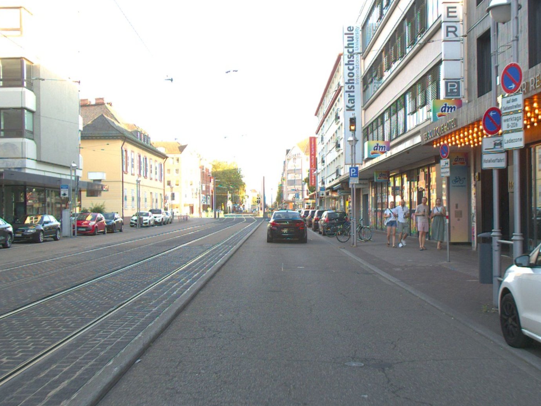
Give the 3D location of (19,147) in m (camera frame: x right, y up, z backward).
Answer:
(-16.71, 3.54, -42.50)

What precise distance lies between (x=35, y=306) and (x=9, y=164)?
35.7 metres

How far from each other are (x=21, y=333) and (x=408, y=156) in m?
21.3

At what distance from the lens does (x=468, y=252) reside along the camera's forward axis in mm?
20296

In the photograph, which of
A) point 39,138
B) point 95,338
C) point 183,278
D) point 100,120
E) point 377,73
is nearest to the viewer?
point 95,338

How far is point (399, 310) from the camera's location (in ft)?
31.6

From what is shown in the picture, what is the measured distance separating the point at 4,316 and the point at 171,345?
3276 millimetres

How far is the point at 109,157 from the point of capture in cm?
6735

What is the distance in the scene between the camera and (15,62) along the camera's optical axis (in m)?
43.6

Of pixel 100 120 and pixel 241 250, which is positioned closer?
pixel 241 250

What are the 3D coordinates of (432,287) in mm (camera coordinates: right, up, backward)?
(3179, -1574, -12315)

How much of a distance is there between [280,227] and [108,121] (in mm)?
46165

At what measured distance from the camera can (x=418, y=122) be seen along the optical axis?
2917 centimetres

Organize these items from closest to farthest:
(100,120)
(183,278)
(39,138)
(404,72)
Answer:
(183,278) < (404,72) < (39,138) < (100,120)

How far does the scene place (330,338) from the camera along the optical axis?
24.6 feet

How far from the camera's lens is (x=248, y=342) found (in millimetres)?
7296

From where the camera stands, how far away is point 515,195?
17.7 meters

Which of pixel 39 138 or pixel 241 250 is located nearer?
pixel 241 250

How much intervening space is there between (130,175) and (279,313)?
211 feet

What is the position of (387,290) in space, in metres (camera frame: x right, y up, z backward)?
(2.26, -1.62, -12.08)

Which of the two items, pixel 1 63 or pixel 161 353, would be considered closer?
pixel 161 353

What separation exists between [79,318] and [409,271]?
9.05m

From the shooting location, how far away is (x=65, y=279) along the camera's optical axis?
44.6 feet
